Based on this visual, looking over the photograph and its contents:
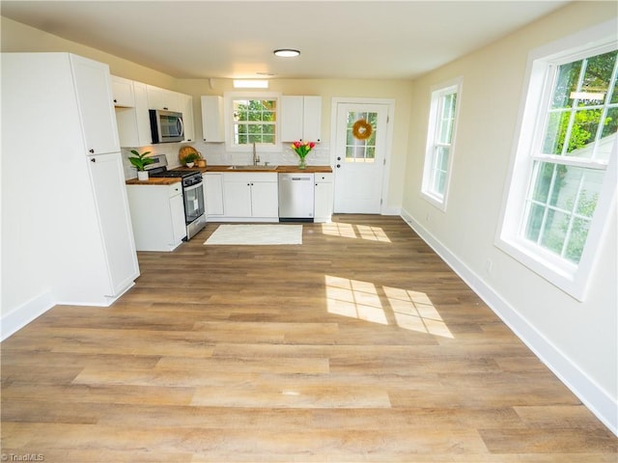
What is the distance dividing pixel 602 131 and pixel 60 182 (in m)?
3.89

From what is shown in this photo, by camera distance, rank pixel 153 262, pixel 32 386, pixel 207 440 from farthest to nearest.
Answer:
pixel 153 262
pixel 32 386
pixel 207 440

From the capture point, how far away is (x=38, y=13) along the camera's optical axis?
7.91 ft

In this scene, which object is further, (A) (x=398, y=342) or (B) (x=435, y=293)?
(B) (x=435, y=293)

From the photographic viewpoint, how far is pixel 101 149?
9.04 ft

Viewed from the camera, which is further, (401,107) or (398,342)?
(401,107)

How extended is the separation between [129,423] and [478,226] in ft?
10.8

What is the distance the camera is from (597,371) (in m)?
1.88

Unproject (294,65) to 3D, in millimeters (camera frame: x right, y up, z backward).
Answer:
(-199, 2220, -4352)

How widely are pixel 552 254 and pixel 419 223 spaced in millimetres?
2763

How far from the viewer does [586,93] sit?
7.15ft

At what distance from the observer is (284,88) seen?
18.6 ft

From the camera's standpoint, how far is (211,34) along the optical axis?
290 cm

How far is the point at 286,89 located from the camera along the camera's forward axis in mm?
5668

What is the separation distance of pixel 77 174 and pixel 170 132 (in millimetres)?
2165

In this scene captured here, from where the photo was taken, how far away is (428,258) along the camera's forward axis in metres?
4.16

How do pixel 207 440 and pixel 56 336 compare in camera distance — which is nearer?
pixel 207 440

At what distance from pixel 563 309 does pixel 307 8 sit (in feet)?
8.74

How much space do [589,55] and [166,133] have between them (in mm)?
4436

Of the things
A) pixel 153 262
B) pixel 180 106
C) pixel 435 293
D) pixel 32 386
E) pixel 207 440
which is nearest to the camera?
pixel 207 440

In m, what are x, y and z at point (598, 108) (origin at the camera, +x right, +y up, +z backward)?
(1.84, 0.78, -2.08)

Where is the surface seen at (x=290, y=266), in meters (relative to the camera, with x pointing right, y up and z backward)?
(-0.22, -0.42, -3.86)

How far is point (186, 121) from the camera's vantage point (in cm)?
530
